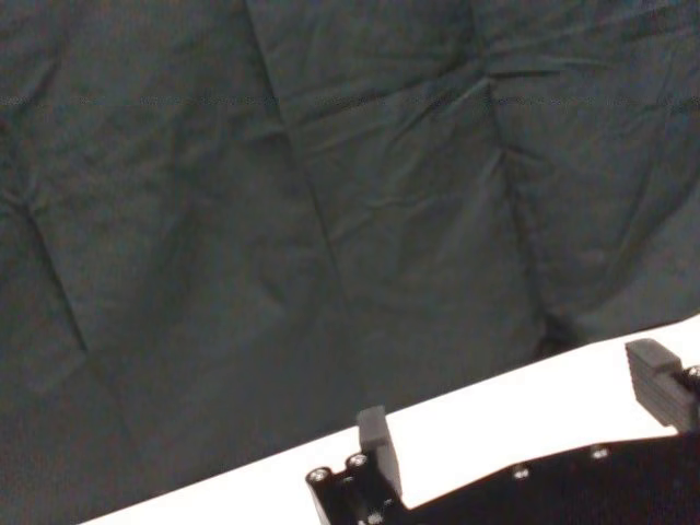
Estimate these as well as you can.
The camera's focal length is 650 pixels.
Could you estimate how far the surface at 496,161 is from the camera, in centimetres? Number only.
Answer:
55.6
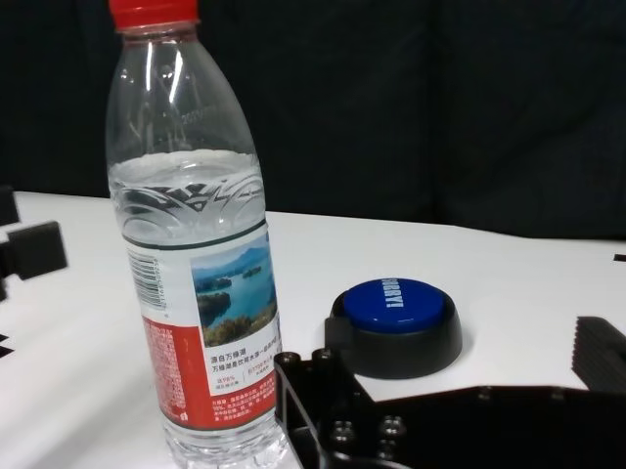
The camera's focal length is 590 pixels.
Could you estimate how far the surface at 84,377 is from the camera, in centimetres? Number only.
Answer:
38.6
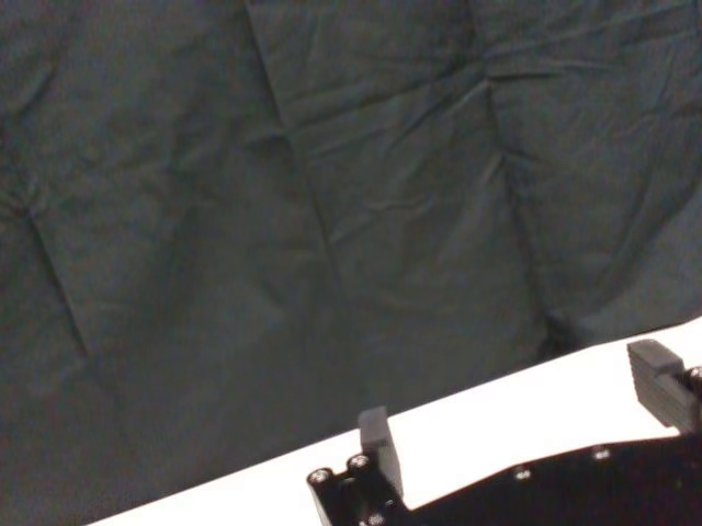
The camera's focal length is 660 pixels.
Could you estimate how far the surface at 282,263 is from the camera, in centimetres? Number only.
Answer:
52.5
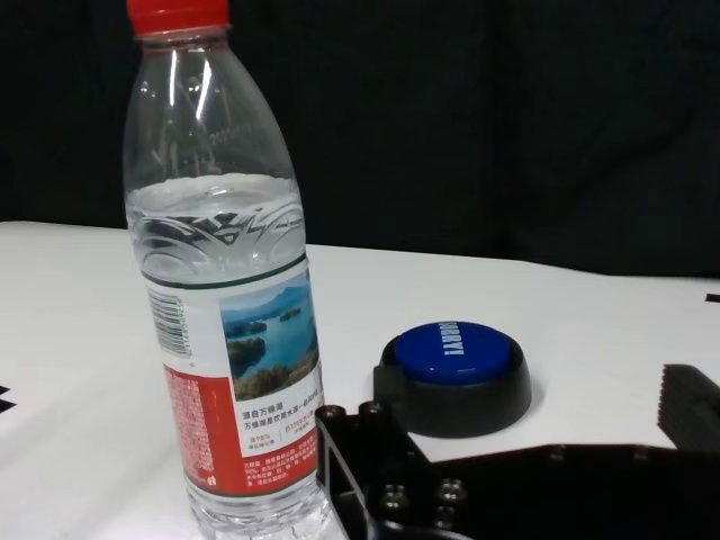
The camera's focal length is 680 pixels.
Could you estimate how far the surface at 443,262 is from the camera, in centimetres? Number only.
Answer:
61.6
